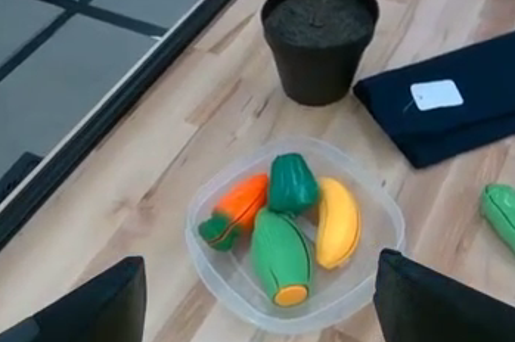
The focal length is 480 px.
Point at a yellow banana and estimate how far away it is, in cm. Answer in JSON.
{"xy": [341, 226], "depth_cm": 42.2}
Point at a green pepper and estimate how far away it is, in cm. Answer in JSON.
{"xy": [511, 217], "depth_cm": 41.6}
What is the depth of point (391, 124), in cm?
49.4
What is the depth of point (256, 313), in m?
0.380
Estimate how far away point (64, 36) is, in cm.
210.3
